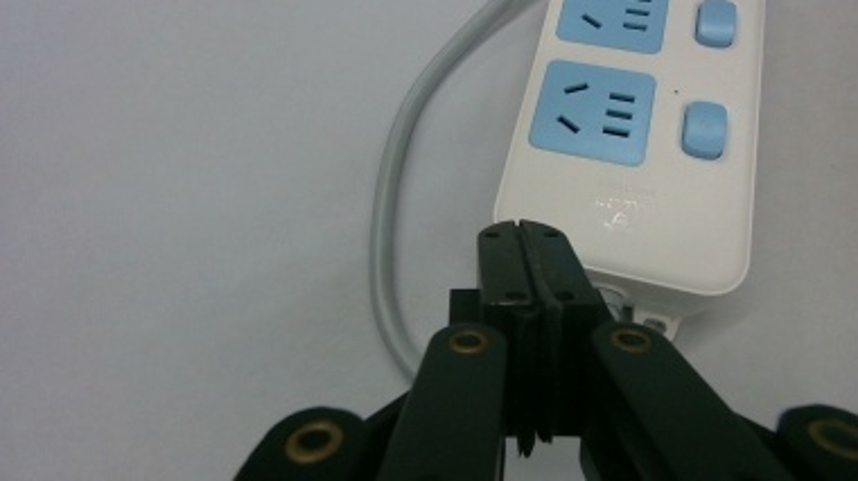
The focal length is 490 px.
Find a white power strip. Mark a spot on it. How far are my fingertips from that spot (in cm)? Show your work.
Where the fingertips would meet: at (520, 260), depth ≈ 11.4 cm
White power strip: at (628, 165), depth ≈ 14.1 cm
Forward = object depth - fingertip depth = 14.1 - 11.4 = 2.7 cm
Right of the fingertips ≈ 3.4 cm
Down from the fingertips ≈ -2.5 cm
Total distance = √(forward² + right² + down²) = √(2.7² + 3.4² + (-2.5)²) = 5.0 cm
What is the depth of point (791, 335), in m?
0.15
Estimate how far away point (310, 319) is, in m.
0.16
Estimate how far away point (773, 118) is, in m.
0.18
